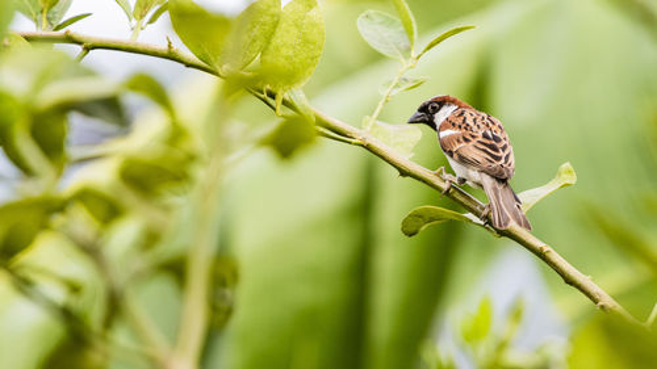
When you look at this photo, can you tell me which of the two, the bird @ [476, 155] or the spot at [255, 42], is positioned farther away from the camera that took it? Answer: The bird @ [476, 155] is further away.
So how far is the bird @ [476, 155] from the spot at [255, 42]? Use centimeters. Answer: I'd say 29.9 centimeters.
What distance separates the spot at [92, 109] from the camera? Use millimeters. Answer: It's about 1217 millimeters away.
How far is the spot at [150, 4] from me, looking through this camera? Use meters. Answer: The camera is 0.795 meters from the spot at [150, 4].
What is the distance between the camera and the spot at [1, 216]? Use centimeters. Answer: It's 100.2 centimeters away.
